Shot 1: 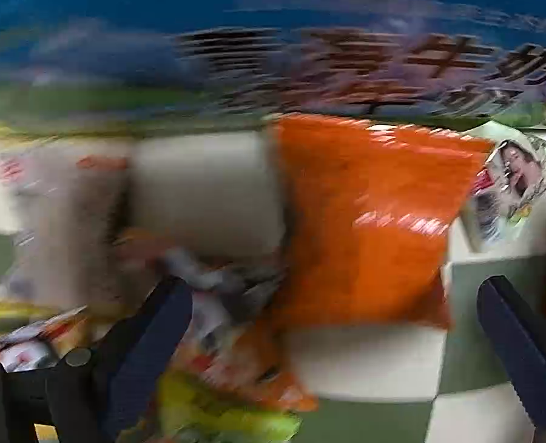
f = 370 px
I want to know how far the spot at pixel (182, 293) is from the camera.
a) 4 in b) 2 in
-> a) 4 in
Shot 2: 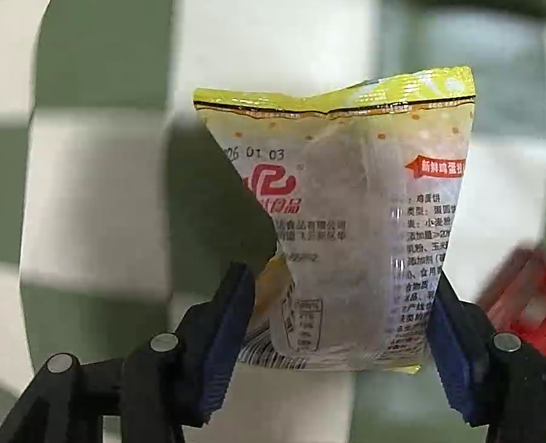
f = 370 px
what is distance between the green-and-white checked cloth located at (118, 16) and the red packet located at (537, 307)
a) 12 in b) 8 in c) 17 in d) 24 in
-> b) 8 in
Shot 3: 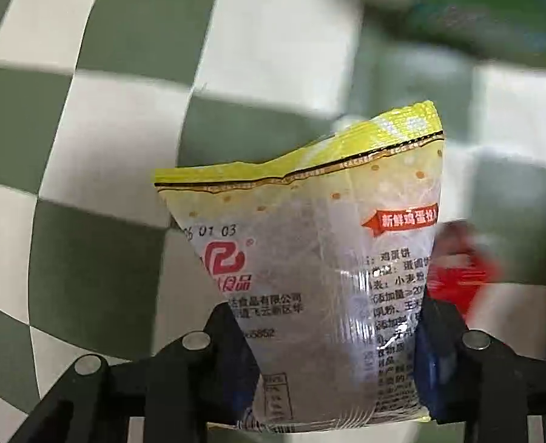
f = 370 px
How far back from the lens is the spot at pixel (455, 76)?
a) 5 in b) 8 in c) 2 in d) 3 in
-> b) 8 in
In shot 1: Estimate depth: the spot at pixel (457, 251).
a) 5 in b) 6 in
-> b) 6 in
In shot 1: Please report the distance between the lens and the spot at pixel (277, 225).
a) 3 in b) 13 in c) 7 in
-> c) 7 in
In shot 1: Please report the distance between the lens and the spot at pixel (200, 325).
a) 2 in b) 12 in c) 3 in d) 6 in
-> d) 6 in
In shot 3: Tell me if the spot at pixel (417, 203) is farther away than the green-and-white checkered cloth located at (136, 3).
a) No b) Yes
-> a) No
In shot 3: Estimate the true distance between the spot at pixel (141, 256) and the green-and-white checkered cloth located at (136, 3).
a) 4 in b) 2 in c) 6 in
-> c) 6 in
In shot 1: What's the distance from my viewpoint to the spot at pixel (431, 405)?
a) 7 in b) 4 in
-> a) 7 in
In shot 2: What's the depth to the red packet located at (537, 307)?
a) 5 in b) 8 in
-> a) 5 in
